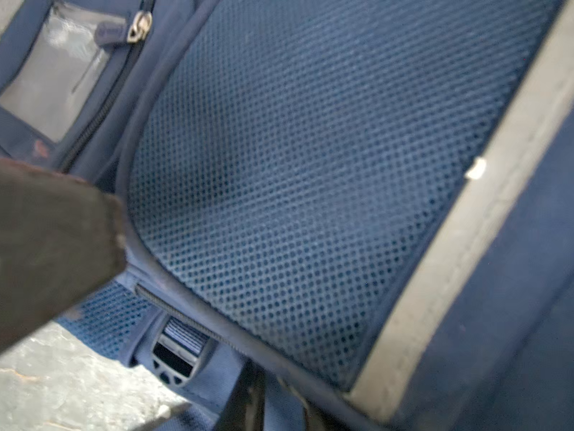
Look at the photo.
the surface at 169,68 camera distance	9.2 cm
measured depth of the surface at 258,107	7.8 cm
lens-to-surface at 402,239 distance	6.1 cm
